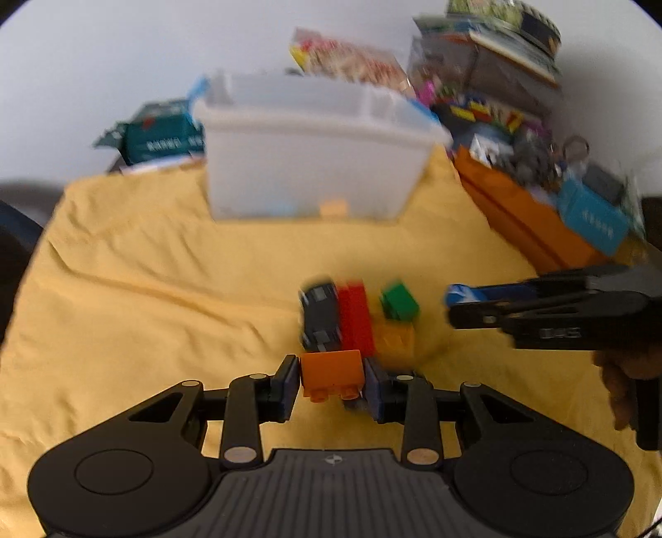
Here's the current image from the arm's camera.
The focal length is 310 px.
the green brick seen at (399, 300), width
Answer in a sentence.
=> Measured across, the green brick seen at (399, 300) comes to 1.1 inches.
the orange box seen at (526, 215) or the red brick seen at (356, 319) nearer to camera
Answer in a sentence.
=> Of the orange box seen at (526, 215) and the red brick seen at (356, 319), the lower depth value goes to the red brick.
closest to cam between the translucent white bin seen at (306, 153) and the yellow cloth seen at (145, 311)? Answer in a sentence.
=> Between the translucent white bin seen at (306, 153) and the yellow cloth seen at (145, 311), the one closer to the camera is the yellow cloth.
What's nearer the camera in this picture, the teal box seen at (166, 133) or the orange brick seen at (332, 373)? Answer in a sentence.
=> Checking the teal box seen at (166, 133) against the orange brick seen at (332, 373), the one with less depth is the orange brick.
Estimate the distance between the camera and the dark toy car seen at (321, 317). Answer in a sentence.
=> The distance between the lens and the dark toy car seen at (321, 317) is 9.5 inches.
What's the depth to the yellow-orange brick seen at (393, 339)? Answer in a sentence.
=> The picture puts the yellow-orange brick seen at (393, 339) at a depth of 9.0 inches.
